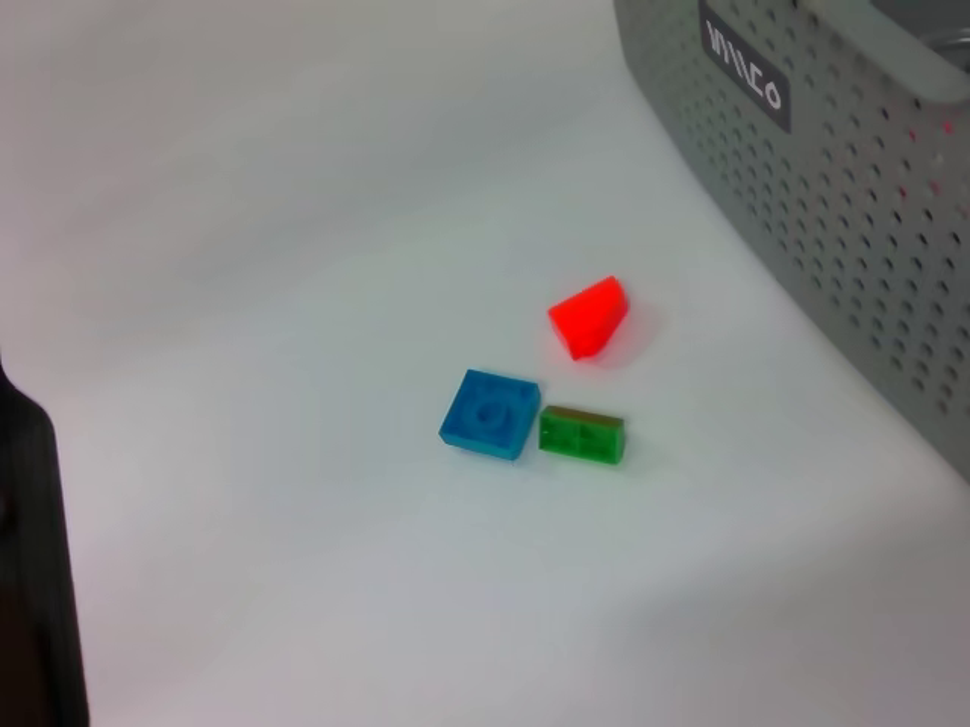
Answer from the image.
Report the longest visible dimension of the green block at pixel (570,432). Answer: 3.3 centimetres or so.
